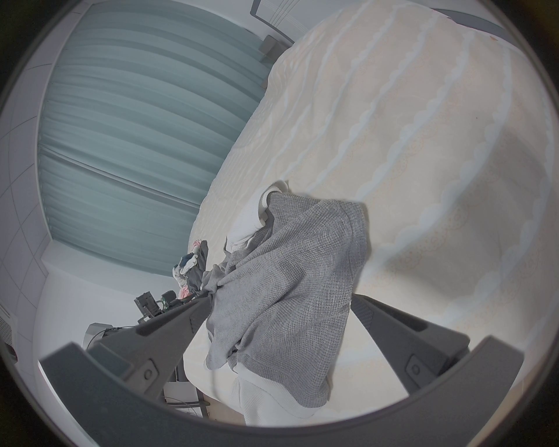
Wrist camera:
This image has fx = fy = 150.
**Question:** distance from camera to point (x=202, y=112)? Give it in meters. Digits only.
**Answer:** 1.025

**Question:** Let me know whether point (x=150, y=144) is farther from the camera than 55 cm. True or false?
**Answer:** True.

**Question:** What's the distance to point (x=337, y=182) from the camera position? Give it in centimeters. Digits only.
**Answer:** 19.7

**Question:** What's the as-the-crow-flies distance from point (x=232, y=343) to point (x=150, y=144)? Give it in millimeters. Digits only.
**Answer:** 1634

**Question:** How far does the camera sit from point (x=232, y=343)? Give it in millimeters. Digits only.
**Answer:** 250

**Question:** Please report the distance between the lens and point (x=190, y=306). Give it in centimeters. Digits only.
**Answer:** 7.2

